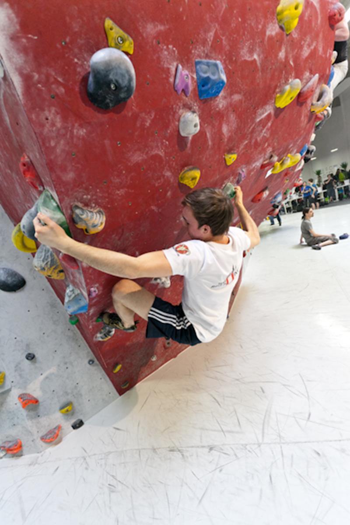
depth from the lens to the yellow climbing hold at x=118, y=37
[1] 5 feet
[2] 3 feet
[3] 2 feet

1

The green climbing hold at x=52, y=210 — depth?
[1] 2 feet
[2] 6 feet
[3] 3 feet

2

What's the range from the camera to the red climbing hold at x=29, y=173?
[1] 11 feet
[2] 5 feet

2

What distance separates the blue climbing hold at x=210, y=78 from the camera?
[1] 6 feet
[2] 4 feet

1

